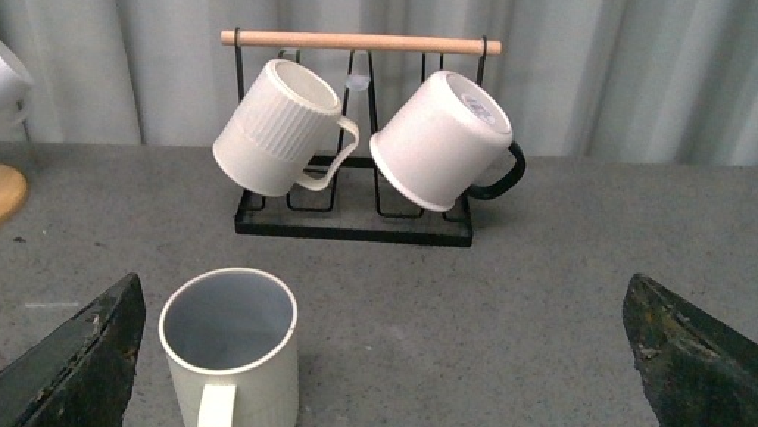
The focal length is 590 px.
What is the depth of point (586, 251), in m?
0.542
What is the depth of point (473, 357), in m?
0.437
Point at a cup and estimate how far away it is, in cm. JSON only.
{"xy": [228, 320], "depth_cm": 39.4}
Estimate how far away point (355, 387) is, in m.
0.413
